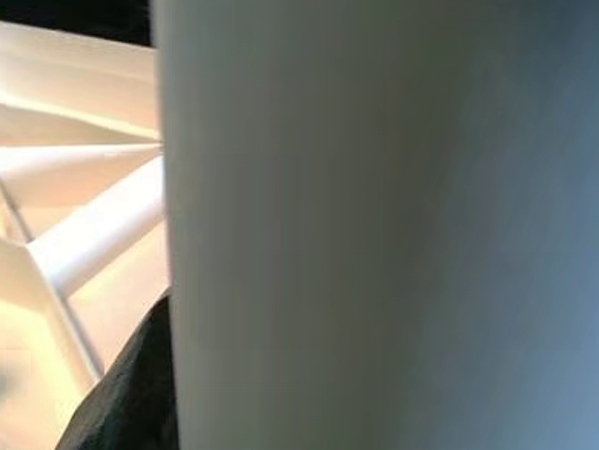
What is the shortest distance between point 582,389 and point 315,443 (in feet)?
0.081

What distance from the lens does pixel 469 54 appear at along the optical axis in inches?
1.76

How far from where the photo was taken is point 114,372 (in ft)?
0.235

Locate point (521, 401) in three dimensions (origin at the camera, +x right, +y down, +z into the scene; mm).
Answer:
(20, 16, 55)

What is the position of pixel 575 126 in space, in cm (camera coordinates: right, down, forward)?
(2.1, -0.7, 4.6)

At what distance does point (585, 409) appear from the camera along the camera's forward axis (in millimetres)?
55

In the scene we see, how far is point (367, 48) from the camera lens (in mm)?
47

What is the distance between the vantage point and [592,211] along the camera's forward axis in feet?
0.160

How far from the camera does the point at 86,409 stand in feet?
0.231

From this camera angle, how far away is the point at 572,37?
0.144ft

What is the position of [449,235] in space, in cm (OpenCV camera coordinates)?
(1.2, 0.1, 5.0)

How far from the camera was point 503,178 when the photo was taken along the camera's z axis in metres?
0.048

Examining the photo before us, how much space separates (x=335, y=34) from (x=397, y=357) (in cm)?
2.8

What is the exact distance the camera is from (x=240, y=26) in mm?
49

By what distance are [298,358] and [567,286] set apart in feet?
0.079
